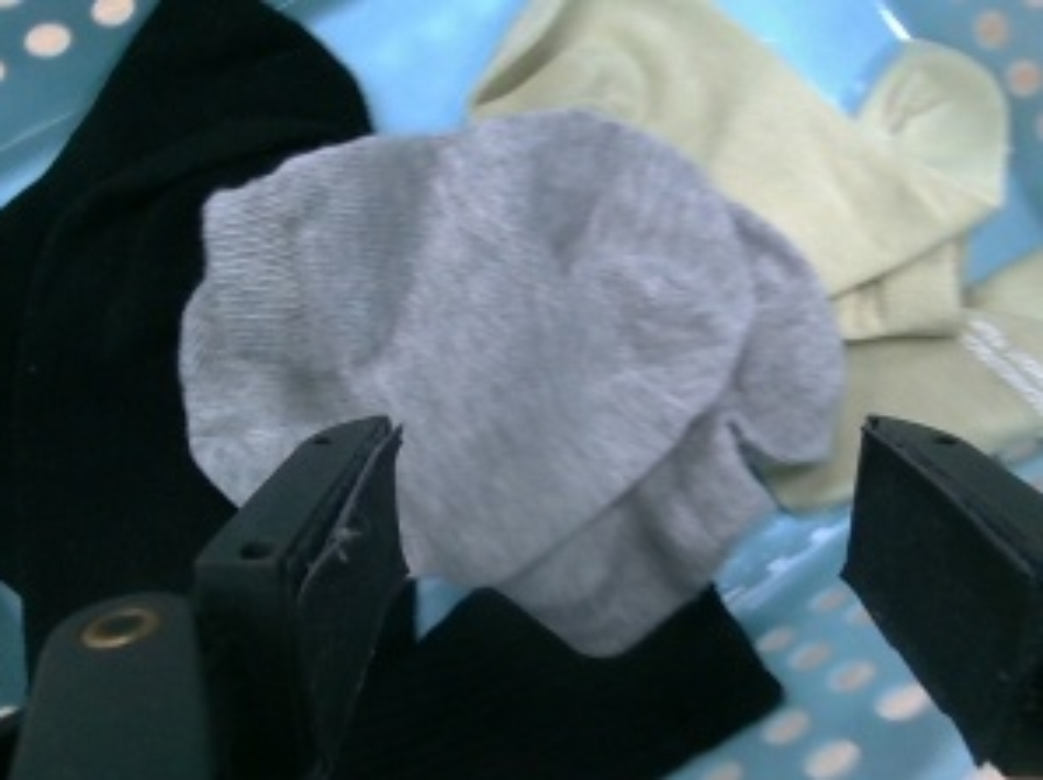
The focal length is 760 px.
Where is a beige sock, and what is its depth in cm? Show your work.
Position in the image: (652, 61)
Edge pixels: (495, 66), (984, 213)
Size in pixels = √((984 - 495)² + (213 - 66)²) = 511 px
Real size ≈ 12.3 cm
Distance = focal length × real size / size in pixels = 760 × 12.3 / 511 = 18.3 cm
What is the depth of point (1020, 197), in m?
0.205
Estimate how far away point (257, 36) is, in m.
0.169
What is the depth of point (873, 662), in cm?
13.7
